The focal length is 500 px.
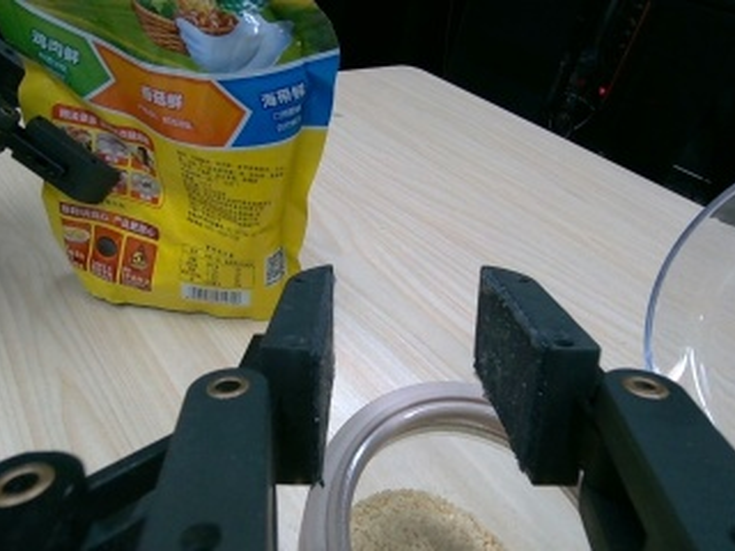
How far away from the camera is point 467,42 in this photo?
5.069 ft

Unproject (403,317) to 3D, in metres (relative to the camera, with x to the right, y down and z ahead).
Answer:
(0.021, 0.025, 0.294)

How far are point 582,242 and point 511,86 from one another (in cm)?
138.1

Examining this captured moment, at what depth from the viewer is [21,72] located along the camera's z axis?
22.9 cm

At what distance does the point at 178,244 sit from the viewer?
9.32 inches

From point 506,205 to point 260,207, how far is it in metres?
0.259

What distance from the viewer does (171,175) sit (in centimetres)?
21.6

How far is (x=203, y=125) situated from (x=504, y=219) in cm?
27.3

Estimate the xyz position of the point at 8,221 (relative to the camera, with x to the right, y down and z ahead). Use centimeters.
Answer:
(-22.1, -3.3, 30.3)

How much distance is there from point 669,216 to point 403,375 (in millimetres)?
340

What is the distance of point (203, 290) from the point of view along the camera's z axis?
0.820ft

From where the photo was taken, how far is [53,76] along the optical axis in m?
0.201

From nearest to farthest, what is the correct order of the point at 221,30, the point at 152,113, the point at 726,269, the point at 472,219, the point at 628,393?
the point at 628,393
the point at 726,269
the point at 221,30
the point at 152,113
the point at 472,219

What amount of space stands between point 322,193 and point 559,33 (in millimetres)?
1420

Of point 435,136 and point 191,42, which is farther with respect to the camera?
point 435,136

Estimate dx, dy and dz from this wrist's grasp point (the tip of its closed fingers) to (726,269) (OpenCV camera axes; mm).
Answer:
(77, -8, 5)

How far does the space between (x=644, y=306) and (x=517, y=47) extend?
4.653ft

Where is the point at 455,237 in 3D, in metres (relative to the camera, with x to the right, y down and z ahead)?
(0.065, -0.028, 0.370)

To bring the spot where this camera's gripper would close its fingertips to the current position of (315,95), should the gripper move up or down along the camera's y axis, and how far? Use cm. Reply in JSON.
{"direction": "up", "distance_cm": 7.8}

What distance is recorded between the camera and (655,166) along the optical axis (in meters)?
1.710

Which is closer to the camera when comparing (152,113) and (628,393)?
(628,393)

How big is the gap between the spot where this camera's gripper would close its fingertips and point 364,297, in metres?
0.190

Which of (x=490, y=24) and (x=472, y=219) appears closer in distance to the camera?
(x=472, y=219)

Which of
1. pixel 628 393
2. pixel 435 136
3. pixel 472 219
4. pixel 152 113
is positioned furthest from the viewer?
pixel 435 136

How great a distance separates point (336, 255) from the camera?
1.078ft

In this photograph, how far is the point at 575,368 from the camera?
0.074 metres

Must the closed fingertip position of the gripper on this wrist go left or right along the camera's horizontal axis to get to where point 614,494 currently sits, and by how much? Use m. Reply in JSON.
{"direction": "right", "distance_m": 0.026}
